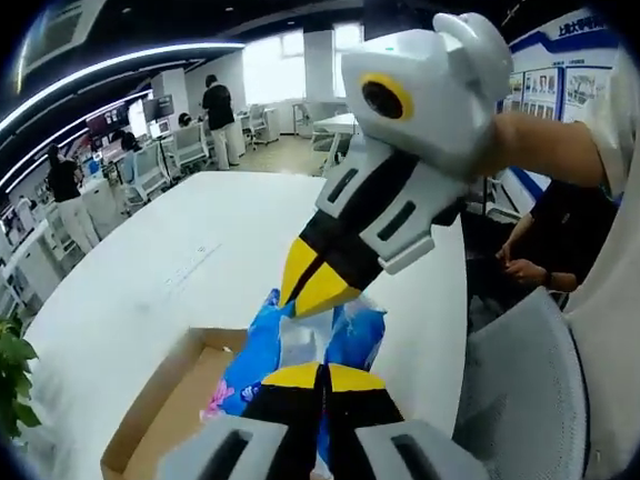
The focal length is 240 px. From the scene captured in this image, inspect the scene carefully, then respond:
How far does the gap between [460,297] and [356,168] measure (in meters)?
0.37

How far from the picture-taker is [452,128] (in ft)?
0.26

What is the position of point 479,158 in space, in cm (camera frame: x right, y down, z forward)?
(7.5, -4.0, 8.8)

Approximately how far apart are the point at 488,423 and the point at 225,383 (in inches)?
13.09

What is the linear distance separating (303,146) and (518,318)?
13.603 feet

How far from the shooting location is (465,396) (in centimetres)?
24.2

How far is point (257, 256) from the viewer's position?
50.2 centimetres

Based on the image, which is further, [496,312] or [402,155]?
[496,312]

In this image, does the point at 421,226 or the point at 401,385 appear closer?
the point at 421,226

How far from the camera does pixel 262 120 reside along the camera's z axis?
13.079 ft

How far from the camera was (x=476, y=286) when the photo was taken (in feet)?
2.52

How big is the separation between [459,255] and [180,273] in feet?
2.11

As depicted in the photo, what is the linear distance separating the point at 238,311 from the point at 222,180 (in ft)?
2.32

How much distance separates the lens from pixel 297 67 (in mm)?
3637

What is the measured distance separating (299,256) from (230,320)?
0.975 feet

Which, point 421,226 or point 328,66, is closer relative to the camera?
point 421,226

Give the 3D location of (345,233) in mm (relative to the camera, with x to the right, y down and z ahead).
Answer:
(14, -3, 131)

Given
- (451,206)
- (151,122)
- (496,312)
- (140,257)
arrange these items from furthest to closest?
(151,122) → (496,312) → (140,257) → (451,206)

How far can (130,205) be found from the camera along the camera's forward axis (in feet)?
6.36

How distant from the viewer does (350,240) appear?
0.13 metres

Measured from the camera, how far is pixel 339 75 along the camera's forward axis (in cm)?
351.7

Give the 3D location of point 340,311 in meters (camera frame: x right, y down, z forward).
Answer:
(0.012, 0.043, 0.135)

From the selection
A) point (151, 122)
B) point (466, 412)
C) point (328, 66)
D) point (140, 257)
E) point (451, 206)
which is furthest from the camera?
point (328, 66)
